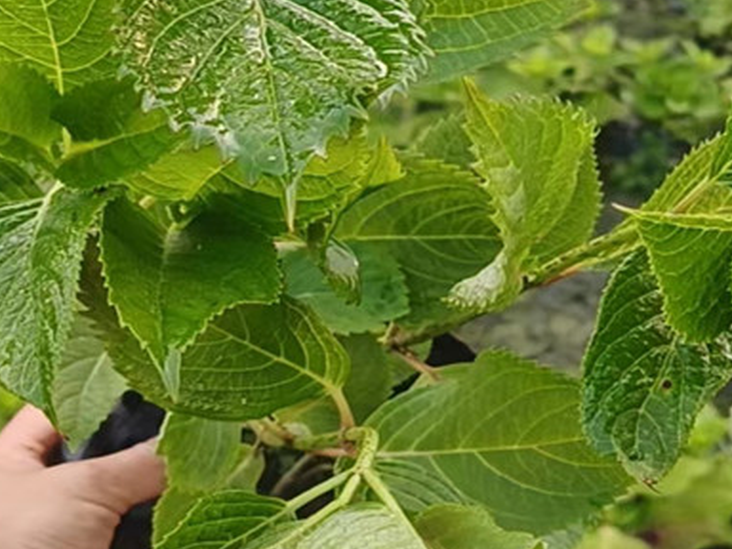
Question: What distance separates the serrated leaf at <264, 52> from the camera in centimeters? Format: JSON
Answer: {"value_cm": 63.8}

